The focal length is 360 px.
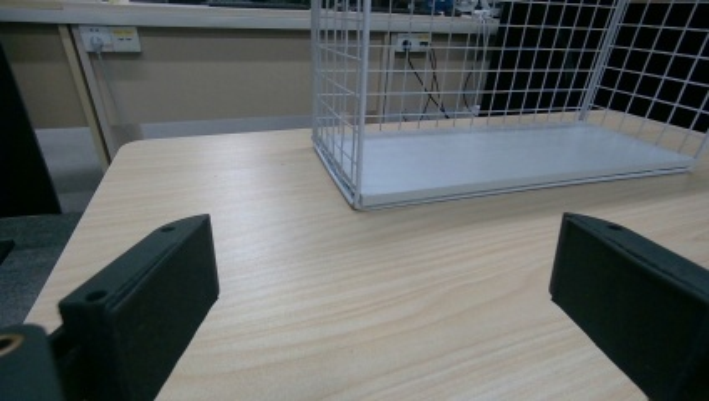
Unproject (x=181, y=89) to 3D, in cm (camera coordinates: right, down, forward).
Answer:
(-67.6, -43.6, 141.1)

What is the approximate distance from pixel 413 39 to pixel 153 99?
1129 mm

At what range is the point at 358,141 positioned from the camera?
269 mm

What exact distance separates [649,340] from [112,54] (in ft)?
5.300

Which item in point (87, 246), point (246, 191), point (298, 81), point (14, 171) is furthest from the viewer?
point (298, 81)

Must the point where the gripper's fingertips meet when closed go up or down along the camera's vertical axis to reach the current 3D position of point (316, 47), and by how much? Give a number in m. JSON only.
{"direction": "up", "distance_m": 0.164}

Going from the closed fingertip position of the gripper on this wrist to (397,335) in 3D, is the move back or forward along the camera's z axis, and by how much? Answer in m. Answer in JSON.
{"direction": "forward", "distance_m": 0.074}

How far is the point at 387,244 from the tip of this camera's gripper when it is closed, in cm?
14.6

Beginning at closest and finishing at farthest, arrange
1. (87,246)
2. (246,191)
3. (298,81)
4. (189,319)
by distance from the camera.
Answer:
(189,319), (87,246), (246,191), (298,81)

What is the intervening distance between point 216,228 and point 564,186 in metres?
0.327

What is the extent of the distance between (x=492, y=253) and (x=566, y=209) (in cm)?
11.2

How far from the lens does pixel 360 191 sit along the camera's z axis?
287mm

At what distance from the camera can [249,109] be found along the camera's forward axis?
1.537 meters

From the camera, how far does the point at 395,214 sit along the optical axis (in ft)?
0.971

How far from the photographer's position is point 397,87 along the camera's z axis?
5.657 ft

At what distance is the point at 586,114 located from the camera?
1.772ft

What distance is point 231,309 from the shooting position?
19.8 cm

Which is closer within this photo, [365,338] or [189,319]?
[189,319]

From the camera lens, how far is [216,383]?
0.162m

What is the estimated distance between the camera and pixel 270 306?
7.93 inches

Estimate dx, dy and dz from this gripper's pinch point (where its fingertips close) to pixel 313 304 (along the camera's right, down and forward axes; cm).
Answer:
(-3.3, 5.1, 9.0)

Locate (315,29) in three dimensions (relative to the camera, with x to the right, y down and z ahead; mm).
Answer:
(-39, -171, 361)

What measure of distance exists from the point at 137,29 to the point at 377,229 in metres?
1.411

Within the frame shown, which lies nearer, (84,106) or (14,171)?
(14,171)

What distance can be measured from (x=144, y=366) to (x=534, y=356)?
0.177 meters

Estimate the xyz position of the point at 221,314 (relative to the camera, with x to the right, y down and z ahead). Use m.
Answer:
(-0.072, 0.062, 0.195)
